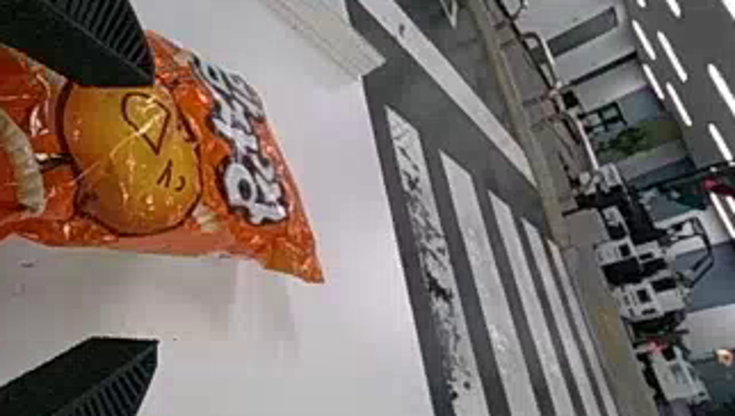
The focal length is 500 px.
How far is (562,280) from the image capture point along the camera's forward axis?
558.4cm

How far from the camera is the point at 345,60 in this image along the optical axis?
62.4cm

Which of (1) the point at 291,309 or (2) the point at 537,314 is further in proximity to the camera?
(2) the point at 537,314

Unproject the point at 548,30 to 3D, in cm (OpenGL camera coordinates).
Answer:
(416.6, 408.6, -1169.1)

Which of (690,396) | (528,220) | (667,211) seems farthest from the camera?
(667,211)

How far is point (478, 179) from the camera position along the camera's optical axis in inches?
161.87

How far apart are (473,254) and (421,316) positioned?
43.02 inches

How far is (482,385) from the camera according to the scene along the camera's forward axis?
2.606 meters

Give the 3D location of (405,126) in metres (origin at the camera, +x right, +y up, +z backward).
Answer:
(0.226, 0.497, -3.070)

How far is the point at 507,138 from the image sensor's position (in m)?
6.060

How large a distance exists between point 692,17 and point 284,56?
8701mm

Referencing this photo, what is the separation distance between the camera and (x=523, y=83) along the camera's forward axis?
7881 mm

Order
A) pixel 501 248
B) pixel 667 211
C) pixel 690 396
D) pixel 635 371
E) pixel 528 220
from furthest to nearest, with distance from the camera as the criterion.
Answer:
pixel 667 211
pixel 690 396
pixel 635 371
pixel 528 220
pixel 501 248

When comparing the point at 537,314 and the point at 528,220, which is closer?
the point at 537,314

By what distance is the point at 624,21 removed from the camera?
1197.0 centimetres

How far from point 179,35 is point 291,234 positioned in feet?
0.647

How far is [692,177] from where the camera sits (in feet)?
18.227

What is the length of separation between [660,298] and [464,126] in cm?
604.0

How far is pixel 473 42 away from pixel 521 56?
9.018 ft

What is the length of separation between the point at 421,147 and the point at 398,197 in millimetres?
709

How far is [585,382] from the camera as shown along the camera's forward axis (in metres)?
4.645

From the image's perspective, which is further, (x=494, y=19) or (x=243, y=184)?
(x=494, y=19)

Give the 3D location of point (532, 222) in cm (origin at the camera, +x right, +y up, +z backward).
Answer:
(174.0, -15.8, -535.6)
